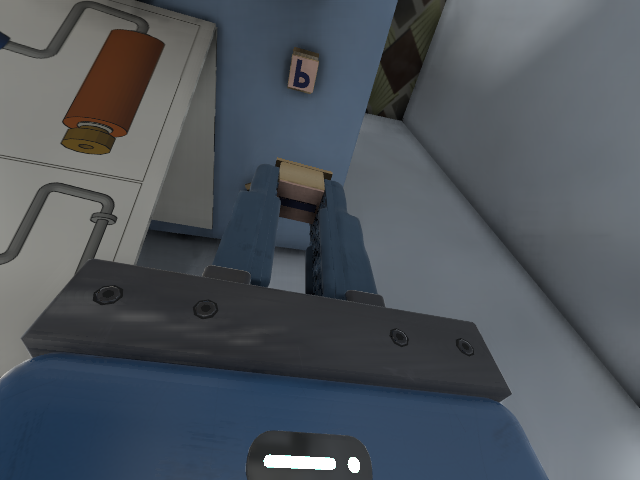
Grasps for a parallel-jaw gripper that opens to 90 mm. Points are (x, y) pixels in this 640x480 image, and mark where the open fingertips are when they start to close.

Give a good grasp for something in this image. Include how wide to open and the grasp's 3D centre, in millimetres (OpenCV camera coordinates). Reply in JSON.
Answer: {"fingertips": [[276, 63], [328, 76]], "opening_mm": 42, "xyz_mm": [-14, -135, 232]}

